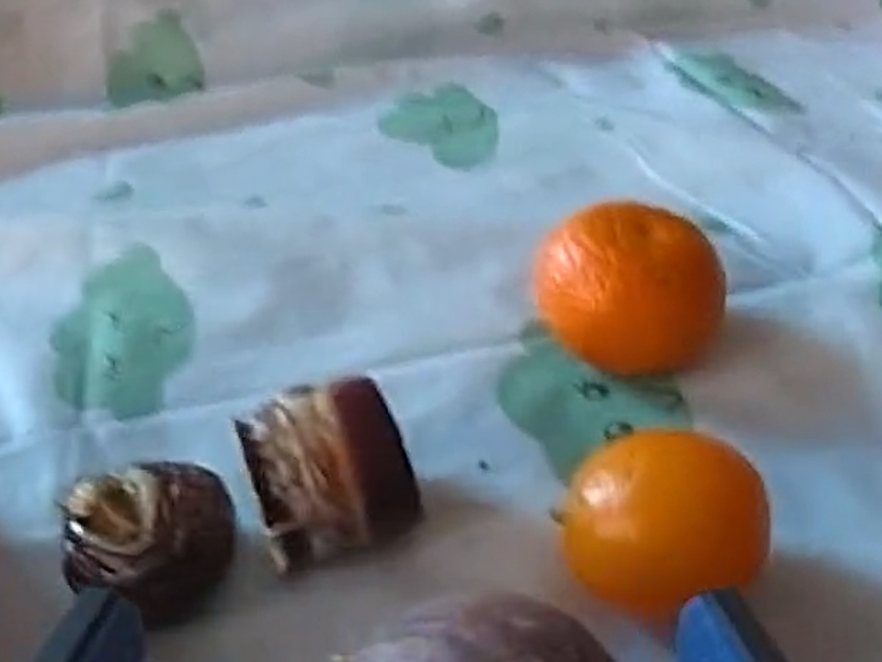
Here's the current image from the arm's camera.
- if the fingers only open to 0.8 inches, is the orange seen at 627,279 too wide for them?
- Yes.
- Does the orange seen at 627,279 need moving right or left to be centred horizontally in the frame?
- Left.
